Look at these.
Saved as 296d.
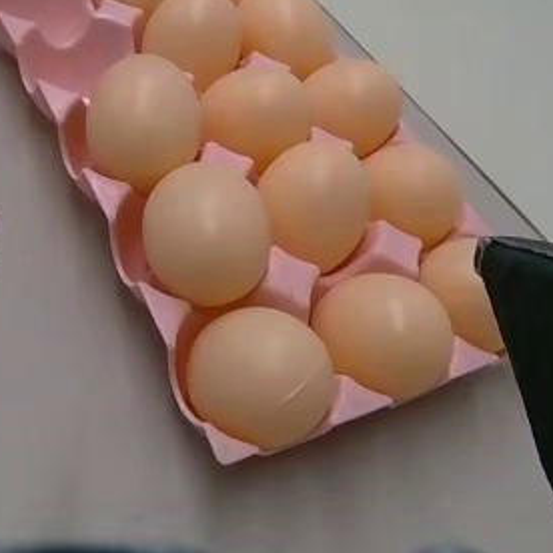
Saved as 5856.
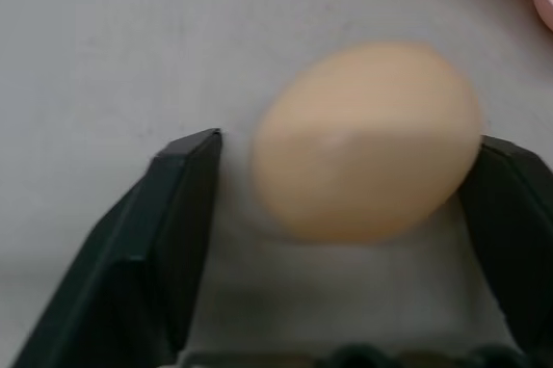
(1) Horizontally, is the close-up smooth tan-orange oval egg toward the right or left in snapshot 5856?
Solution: Right.
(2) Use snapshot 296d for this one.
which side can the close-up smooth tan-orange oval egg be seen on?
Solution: Right.
